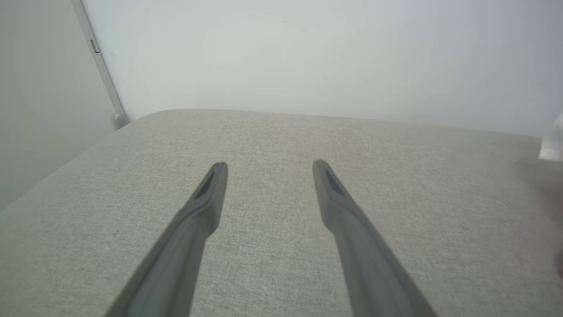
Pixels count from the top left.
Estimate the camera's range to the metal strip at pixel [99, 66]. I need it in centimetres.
Around 62.6 cm.
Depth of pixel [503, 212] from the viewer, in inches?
I'd say 8.5 in.
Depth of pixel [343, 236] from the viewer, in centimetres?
It's roughly 6.9 cm from the lens.
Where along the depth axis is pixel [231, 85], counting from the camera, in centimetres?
The depth is 62.8 cm.
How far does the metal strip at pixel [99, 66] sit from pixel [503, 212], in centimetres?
About 94.4 cm.
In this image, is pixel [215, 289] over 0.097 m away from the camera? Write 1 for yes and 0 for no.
1
